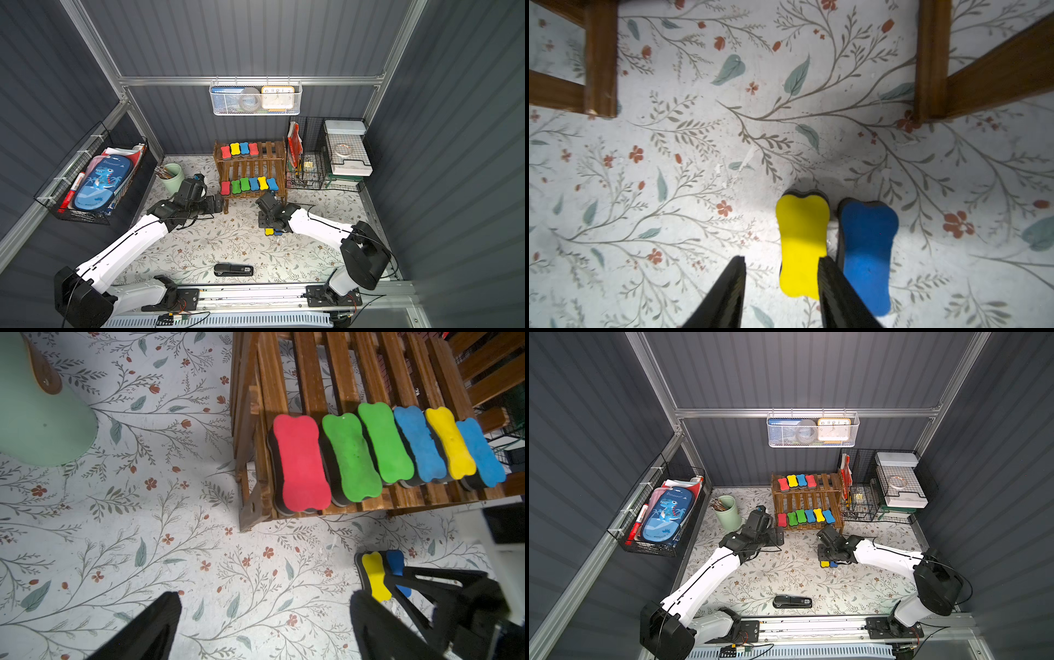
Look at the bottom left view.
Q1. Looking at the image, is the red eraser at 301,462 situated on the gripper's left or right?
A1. right

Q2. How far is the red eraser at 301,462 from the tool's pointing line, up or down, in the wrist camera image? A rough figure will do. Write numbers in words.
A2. up by five centimetres

